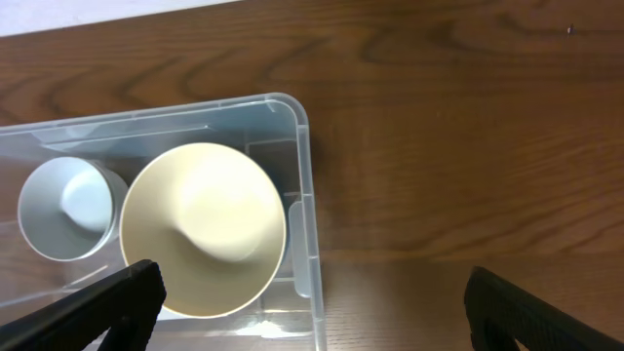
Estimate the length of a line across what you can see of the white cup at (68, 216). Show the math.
True span ~ 12.2 cm
Opposite edges: (60, 260), (80, 159)
Span in the image = sqrt((80 - 60)**2 + (260 - 159)**2) = 103 px
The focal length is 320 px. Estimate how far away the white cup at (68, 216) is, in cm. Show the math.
Depth = focal length * true span / span in the image = 320 * 12.2 / 103 = 37.9 cm
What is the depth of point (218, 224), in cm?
36.7
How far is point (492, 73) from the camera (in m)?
0.375
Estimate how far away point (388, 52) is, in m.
0.390
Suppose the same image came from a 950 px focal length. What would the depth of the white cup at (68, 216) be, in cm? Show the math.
Depth = focal length * true span / span in the image = 950 * 12.2 / 103 = 112.5 cm
